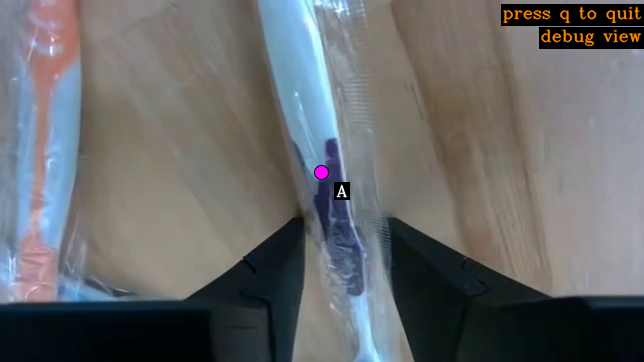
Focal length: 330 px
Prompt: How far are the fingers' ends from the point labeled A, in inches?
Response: 1.2

